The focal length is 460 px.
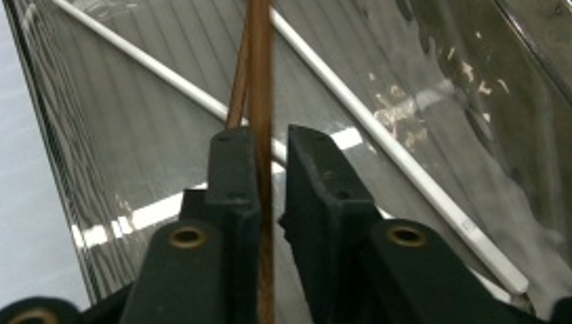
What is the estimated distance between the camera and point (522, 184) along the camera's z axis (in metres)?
0.19

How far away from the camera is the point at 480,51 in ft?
0.59

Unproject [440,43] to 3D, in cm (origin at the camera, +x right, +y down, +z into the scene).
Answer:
(6.3, -5.0, 19.5)

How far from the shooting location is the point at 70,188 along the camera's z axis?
129 mm

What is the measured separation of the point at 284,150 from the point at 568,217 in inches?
4.16

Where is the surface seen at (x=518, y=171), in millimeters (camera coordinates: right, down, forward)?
(88, 3, 186)

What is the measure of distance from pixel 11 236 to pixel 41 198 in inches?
0.77

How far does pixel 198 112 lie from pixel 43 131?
0.09 metres

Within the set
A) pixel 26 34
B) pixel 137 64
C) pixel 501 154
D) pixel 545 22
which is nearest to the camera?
pixel 26 34

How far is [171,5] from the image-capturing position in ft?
0.73

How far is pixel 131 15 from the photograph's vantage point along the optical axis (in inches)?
8.64

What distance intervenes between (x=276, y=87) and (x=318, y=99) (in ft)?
0.07

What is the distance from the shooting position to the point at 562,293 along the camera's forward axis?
0.616ft

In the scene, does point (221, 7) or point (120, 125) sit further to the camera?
point (221, 7)

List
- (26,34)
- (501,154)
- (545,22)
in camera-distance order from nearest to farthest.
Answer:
(26,34) → (545,22) → (501,154)

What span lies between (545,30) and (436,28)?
0.04 m

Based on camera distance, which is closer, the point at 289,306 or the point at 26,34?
the point at 26,34

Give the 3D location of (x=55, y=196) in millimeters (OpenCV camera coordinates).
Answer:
(-101, 15, 191)

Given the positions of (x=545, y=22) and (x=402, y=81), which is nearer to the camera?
(x=545, y=22)

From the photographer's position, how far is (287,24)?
0.23 meters

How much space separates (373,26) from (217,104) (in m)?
0.09

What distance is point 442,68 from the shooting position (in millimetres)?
200

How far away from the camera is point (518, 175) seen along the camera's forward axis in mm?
187
